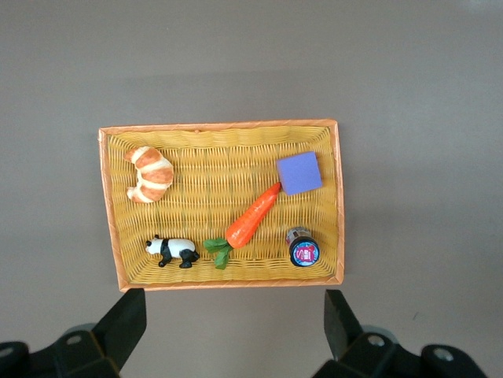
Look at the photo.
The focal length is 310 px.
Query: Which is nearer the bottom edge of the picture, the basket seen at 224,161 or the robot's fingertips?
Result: The robot's fingertips are closer to the bottom edge than the basket seen at 224,161.
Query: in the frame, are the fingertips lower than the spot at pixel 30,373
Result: No.
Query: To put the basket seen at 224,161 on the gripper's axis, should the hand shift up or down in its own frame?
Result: Go up.
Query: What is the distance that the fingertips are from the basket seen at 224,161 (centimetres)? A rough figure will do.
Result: Close to 42 centimetres.
